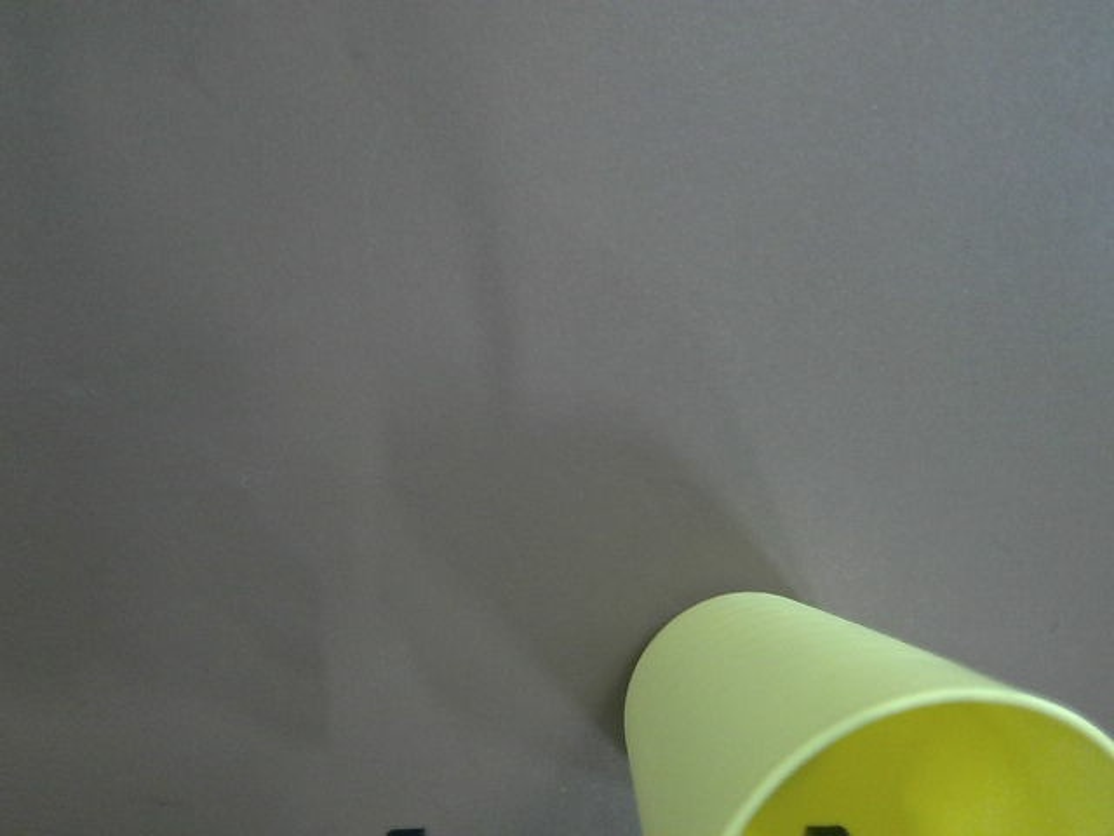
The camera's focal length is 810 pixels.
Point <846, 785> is 17 mm above the tabletop.
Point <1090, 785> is 74 mm above the tabletop.
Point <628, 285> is 0 mm above the tabletop.
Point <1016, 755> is 59 mm above the tabletop.
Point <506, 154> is 0 mm above the tabletop.
